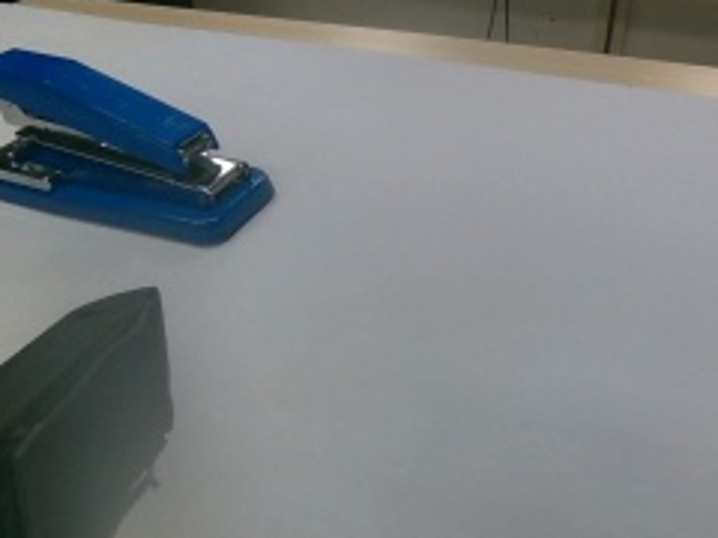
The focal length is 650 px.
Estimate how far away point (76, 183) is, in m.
0.283
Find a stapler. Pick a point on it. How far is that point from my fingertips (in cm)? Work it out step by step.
Where the fingertips would meet: pixel (451, 308), depth ≈ 11.2 cm
Stapler: pixel (109, 159), depth ≈ 27.6 cm
Forward = object depth − fingertip depth = 27.6 − 11.2 = 16.4 cm
Right of the fingertips ≈ -13.3 cm
Down from the fingertips ≈ -5.4 cm
Total distance = √(forward² + right² + down²) = √(16.4² + (-13.3)² + (-5.4)²) = 21.8 cm
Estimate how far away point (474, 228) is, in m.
0.265
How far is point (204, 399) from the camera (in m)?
0.201
